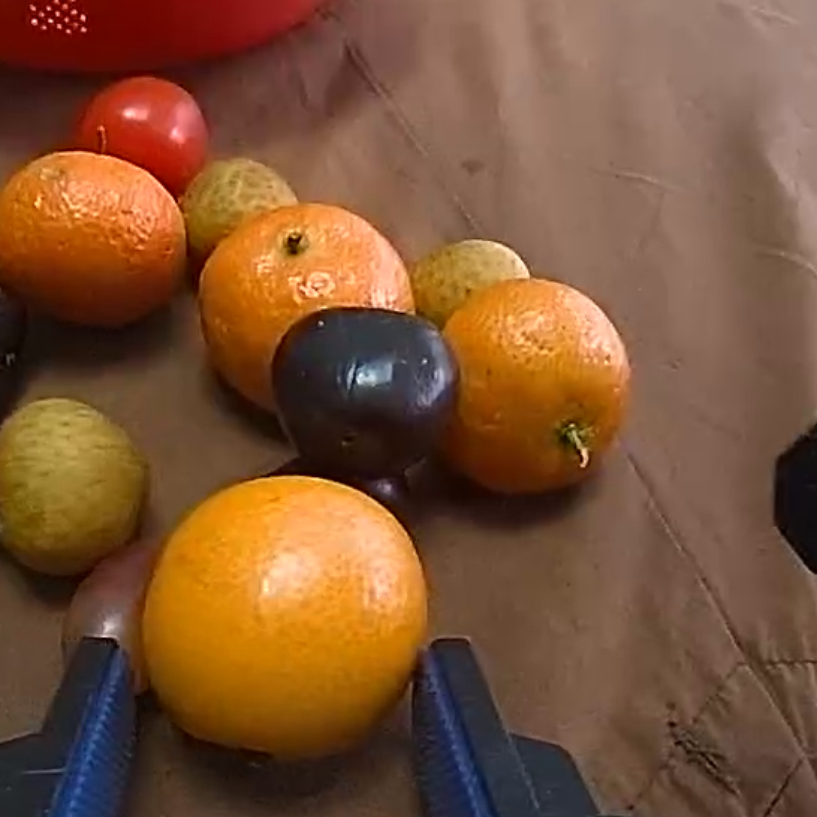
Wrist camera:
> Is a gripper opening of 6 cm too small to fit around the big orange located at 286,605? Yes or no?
No.
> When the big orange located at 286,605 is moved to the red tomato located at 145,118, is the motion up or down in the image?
Up.
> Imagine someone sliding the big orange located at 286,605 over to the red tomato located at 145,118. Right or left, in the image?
Left.
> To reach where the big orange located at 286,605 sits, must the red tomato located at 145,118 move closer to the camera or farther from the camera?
Closer.
